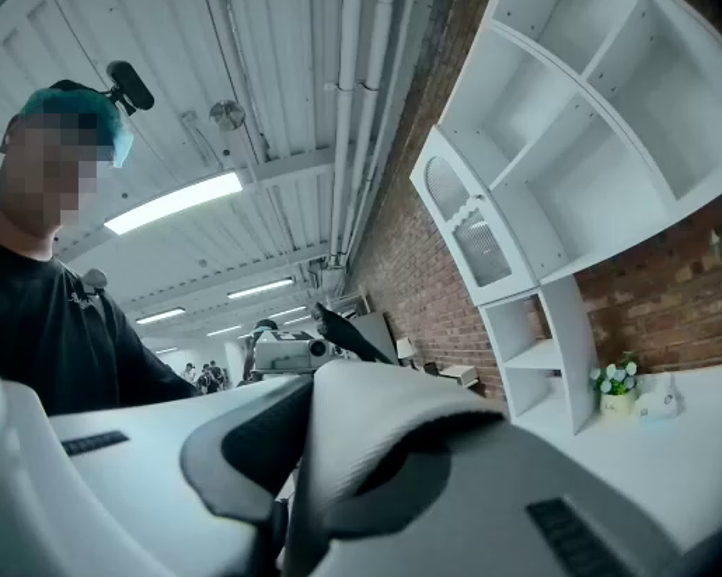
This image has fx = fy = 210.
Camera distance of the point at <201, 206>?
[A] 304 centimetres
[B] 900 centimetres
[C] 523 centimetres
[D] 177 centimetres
[D] 177 centimetres

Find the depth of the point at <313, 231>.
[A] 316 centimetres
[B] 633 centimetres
[A] 316 centimetres

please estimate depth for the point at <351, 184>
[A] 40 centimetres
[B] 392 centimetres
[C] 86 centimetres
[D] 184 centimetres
[D] 184 centimetres

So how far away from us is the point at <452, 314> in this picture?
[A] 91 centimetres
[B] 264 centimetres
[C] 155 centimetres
[C] 155 centimetres

